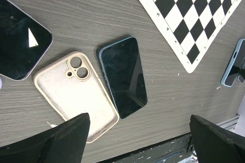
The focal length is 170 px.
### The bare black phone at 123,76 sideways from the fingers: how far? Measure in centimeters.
About 2.8 centimeters to the left, I think.

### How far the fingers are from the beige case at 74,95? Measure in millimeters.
Something like 147 millimeters.

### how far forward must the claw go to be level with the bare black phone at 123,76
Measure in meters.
Roughly 0.132 meters.

